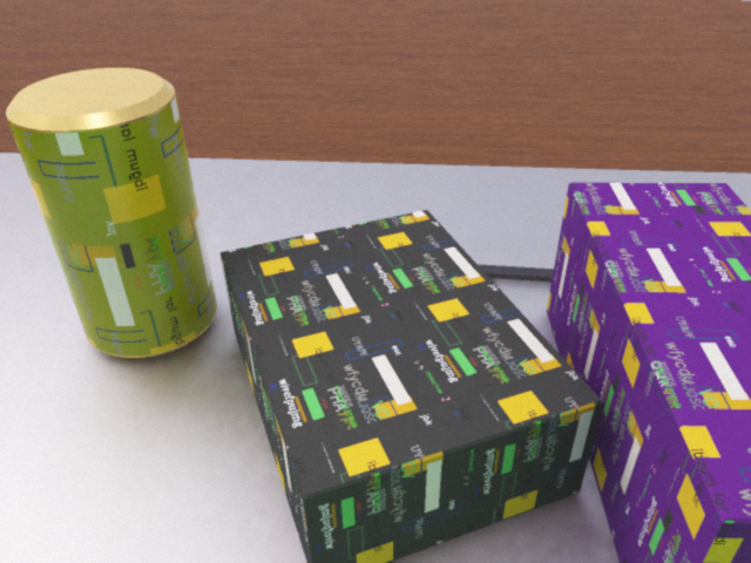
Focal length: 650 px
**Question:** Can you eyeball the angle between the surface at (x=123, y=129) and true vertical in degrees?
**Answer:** 1

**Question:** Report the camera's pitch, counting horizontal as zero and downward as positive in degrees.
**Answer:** 36

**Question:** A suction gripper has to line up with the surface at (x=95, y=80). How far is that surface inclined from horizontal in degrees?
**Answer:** 0

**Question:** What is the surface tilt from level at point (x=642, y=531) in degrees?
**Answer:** 90

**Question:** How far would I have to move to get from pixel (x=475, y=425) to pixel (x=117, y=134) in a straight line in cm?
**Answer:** 17.1

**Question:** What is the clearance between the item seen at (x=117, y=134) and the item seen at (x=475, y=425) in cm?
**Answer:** 1.3

